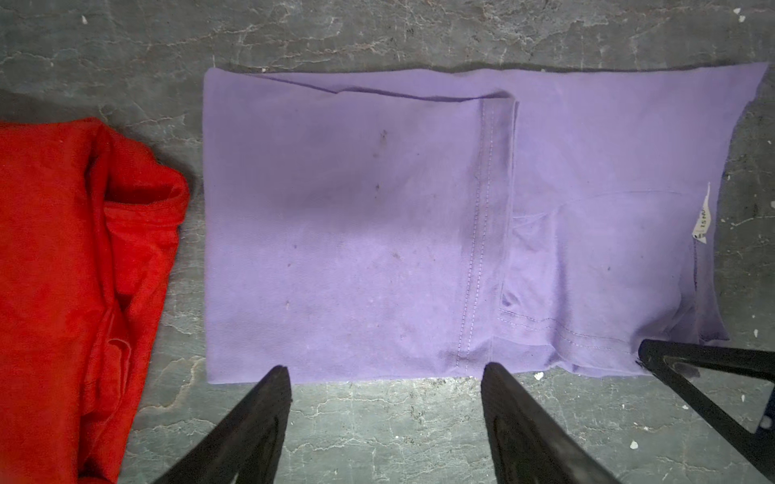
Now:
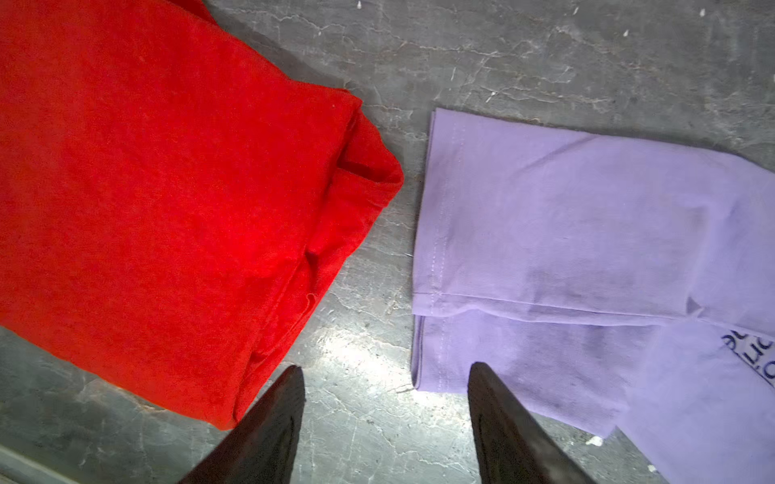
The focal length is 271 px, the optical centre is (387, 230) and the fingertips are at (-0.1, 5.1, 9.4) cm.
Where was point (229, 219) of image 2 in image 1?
[14, 291]
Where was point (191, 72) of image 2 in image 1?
out of view
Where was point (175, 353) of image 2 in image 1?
out of view
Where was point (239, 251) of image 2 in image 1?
[38, 319]
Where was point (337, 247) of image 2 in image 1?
[141, 281]
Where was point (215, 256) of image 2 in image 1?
[12, 334]
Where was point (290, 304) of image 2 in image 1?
[108, 354]
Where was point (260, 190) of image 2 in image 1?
[28, 252]
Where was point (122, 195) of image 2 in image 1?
out of view
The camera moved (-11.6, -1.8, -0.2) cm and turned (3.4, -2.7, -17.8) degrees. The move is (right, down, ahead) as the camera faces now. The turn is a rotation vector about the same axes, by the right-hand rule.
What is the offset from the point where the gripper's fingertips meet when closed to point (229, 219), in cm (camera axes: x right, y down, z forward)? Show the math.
In image 1: (14, 291)
Lens distortion: small
Corrected for the turn = (14, 291) rotated by (-3.4, 2.7, 17.8) degrees = (45, 195)
Parallax in x = 45 - 229 = -184 px
Pixels from centre = 45 - 387 = -342 px
Depth = (focal length · move right - pixels from centre · move ahead) / parallax = (271 · (-11.6) - (-342) · (-0.2)) / (-184) = (-3143.6 - 68.4) / (-184) = -3212 / (-184) = 17.5 cm
Right of the camera = (x - centre x) · depth / focal length = (229 - 387) · 17.5 / 271 = -10.2 cm
Down from the camera = (y - centre y) · depth / focal length = (219 - 230) · 17.5 / 271 = -0.7 cm
Offset = (right, down, depth) - fingertips = (-10.2, -0.7, 17.5) - (-0.1, 5.1, 9.4) = (-10.1, -5.8, 8.1) cm
Would the fingertips close on that exact spot? no
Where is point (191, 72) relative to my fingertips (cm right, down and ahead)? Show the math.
In image 1: out of view, so can't triangulate
Depth ≈ 15.4 cm
Right of the camera ≈ -11.2 cm
Down from the camera ≈ -8.4 cm
Offset = (right, down, depth) - fingertips = (-11.2, -8.4, 15.4) - (-0.1, 5.1, 9.4) = (-11.1, -13.5, 6.0) cm
Would the fingertips close on that exact spot? no
